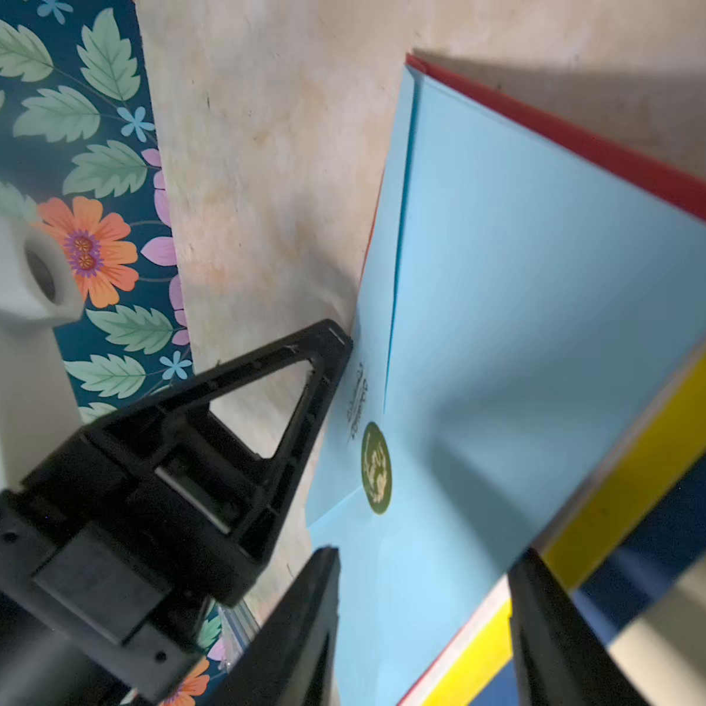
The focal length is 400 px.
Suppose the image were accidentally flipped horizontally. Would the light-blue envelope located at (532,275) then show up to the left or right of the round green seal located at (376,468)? Left
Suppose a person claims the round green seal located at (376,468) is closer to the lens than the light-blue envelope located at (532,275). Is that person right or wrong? Wrong
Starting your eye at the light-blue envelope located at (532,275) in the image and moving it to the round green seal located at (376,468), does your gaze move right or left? Left
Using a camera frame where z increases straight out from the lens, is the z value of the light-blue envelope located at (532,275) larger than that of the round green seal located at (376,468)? No
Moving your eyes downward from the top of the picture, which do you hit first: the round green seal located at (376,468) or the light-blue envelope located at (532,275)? The light-blue envelope
